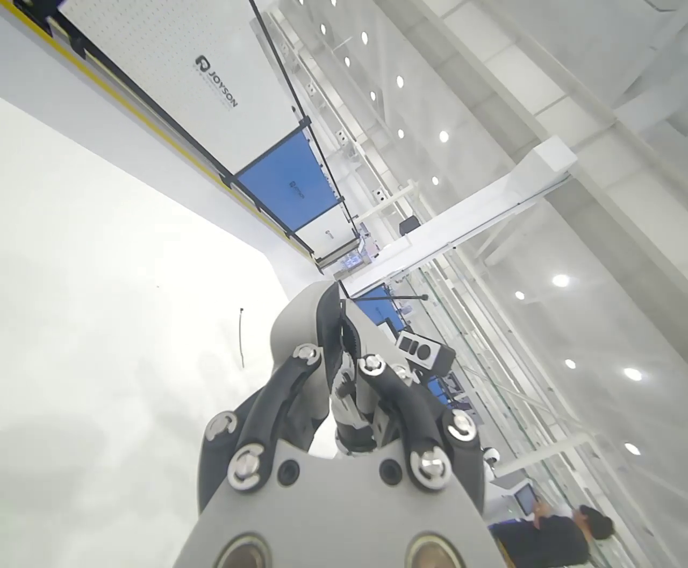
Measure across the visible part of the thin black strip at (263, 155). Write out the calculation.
Physical size ≈ 85.6 cm
Edges: (237, 177), (309, 119)
Size in the image = √((309 - 237)² + (177 - 119)²) = 92 px
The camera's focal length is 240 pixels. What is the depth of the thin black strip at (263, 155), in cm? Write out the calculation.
Distance from the camera = focal length × physical size / size in the image = 240 × 85.6 / 92 = 223.3 cm
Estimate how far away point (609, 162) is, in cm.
199.2
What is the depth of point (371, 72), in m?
4.151
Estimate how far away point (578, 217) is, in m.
2.457
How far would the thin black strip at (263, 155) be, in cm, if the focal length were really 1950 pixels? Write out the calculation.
Distance from the camera = focal length × physical size / size in the image = 1950 × 85.6 / 92 = 1814.3 cm
